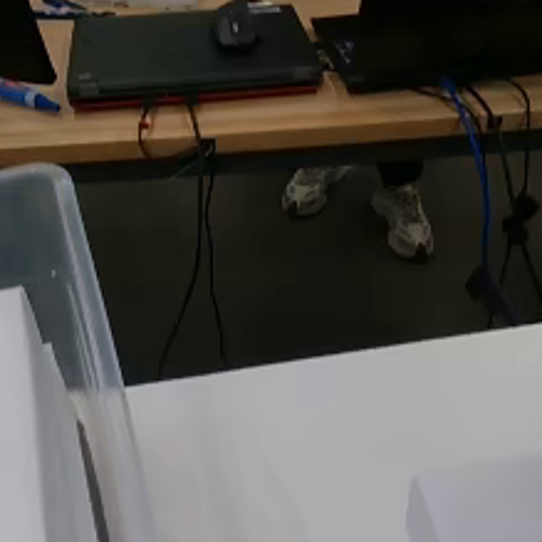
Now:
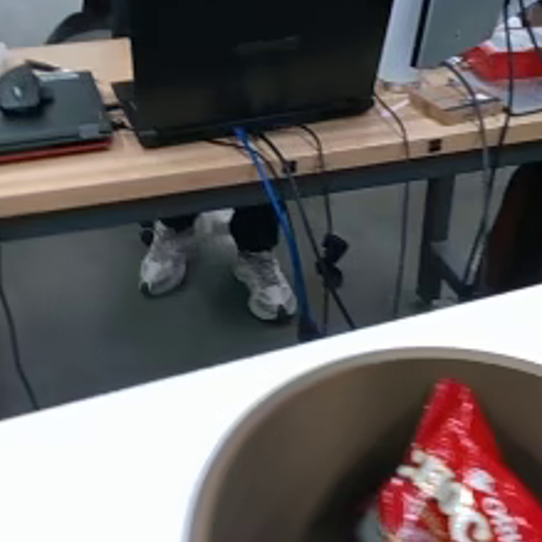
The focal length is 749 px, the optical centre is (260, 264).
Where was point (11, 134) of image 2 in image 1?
[230, 72]
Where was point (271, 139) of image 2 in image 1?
[479, 93]
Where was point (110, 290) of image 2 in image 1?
[254, 210]
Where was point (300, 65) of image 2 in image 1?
[520, 20]
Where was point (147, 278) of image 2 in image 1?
[296, 198]
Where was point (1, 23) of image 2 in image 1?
out of view
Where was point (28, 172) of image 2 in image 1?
[245, 109]
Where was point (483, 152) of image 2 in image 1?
out of view
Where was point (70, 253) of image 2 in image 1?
hidden
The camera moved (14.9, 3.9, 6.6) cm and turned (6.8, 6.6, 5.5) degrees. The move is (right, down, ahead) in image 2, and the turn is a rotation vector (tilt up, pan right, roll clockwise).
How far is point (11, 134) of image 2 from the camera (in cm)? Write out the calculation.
Match in image 1: (230, 72)
Lens distortion: small
Corrected for the turn = (230, 72) rotated by (-6.8, -6.6, -5.5) degrees = (131, 170)
Shift in x = 131 - 11 = 120 px
Pixels from centre = 131 - 260 = -129 px
Depth = (focal length * move right - pixels from centre * move ahead) / shift = (749 * 14.9 - (-129) * 6.6) / 120 = (11160.1 - (-851.4)) / 120 = 12011.5 / 120 = 100.1 cm
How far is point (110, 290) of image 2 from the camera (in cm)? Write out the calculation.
Match in image 1: (254, 210)
Lens distortion: small
Corrected for the turn = (254, 210) rotated by (-6.8, -6.6, -5.5) degrees = (166, 304)
Shift in x = 166 - 110 = 56 px
Pixels from centre = 166 - 260 = -94 px
Depth = (focal length * move right - pixels from centre * move ahead) / shift = (749 * 14.9 - (-94) * 6.6) / 56 = (11160.1 - (-620.4)) / 56 = 11780.5 / 56 = 210.4 cm
